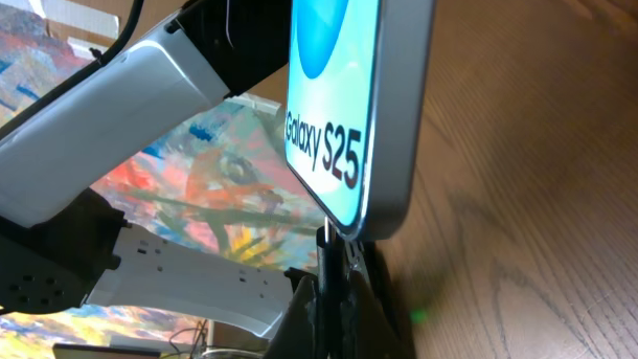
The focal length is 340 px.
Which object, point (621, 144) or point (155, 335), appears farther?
point (155, 335)

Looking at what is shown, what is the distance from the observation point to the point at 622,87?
0.896 ft

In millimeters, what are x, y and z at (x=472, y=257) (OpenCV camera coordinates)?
(169, 86, 373)

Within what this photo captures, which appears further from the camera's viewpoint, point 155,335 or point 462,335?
point 155,335

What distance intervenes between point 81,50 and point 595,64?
0.873 meters

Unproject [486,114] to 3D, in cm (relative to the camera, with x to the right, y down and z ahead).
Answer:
(19.7, -7.6, 39.4)

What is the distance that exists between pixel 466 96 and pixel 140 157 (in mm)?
855

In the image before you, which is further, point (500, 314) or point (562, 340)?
point (500, 314)

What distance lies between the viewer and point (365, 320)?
0.069 m

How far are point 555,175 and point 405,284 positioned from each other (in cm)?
23.5

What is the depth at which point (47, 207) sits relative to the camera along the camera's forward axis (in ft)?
0.799

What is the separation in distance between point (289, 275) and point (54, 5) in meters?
0.698

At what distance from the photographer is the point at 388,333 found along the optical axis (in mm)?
65

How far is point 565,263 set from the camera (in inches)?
11.26

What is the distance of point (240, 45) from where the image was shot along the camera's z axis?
0.204 metres

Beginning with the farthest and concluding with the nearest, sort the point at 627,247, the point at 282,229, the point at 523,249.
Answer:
the point at 282,229
the point at 523,249
the point at 627,247

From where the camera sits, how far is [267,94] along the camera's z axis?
2.825 feet

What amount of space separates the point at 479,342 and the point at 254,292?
23.8cm

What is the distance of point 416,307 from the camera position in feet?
1.422

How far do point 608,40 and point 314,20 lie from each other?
1.141ft

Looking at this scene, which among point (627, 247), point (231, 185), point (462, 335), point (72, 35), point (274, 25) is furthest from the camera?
point (231, 185)

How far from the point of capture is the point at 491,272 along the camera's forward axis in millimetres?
349

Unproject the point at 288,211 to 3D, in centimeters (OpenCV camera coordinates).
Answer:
(-10.7, 11.3, 118.9)
